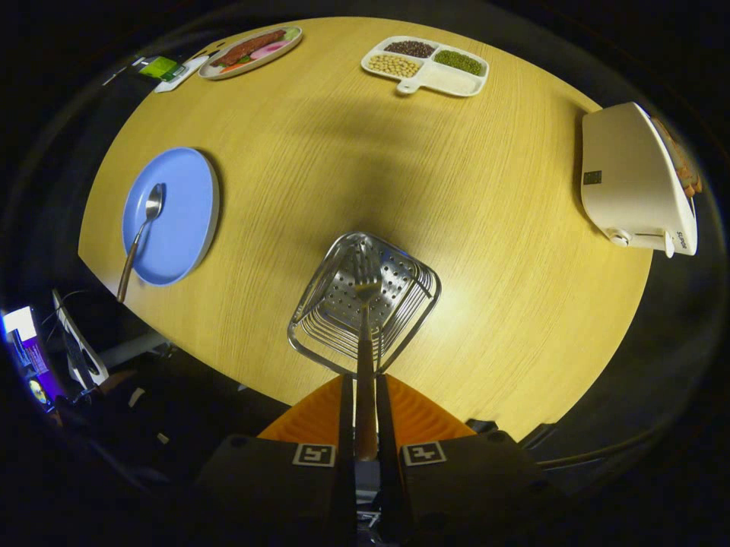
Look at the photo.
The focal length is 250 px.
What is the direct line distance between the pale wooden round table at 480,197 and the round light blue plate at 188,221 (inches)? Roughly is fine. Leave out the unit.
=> 14
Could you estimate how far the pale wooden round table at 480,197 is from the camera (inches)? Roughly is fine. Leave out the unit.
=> 9
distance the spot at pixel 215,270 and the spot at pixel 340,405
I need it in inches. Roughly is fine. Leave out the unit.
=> 10
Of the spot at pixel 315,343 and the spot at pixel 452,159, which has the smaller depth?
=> spot at pixel 452,159
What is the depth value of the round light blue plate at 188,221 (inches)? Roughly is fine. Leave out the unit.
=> 10
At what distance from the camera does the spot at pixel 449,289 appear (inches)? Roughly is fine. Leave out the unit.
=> 10
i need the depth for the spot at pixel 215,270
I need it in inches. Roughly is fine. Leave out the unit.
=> 11
